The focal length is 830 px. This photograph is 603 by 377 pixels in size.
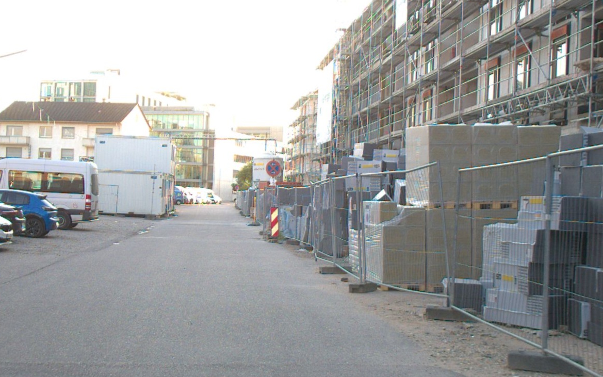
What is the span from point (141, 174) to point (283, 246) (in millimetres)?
30760

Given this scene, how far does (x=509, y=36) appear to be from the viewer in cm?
2729

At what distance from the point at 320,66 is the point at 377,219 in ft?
204

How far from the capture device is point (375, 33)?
159ft

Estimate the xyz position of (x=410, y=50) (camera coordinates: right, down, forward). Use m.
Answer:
(5.42, -6.60, 42.15)

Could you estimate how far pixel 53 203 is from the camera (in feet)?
89.2

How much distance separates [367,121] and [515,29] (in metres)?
29.9

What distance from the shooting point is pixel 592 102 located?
23.9 metres

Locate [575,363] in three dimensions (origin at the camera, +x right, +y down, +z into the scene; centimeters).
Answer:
(253, 155, 789)

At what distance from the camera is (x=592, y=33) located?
23.9 meters

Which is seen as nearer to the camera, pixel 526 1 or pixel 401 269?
pixel 401 269

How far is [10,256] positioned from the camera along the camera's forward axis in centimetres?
1955

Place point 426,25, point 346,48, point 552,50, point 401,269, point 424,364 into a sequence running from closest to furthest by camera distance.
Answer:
1. point 424,364
2. point 401,269
3. point 552,50
4. point 426,25
5. point 346,48

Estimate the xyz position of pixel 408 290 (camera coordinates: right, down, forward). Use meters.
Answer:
(1.87, 1.70, 14.77)

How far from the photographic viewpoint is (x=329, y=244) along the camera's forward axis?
1919 cm

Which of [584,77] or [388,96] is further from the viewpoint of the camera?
[388,96]

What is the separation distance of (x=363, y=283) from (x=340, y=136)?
44.4 meters

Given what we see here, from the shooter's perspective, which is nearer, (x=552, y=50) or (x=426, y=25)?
(x=552, y=50)

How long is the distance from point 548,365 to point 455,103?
2693 cm

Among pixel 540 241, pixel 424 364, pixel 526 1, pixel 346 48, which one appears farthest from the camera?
pixel 346 48

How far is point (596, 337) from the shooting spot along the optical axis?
33.1ft

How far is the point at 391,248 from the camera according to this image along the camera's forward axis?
14.9 metres

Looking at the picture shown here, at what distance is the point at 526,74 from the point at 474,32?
820 cm
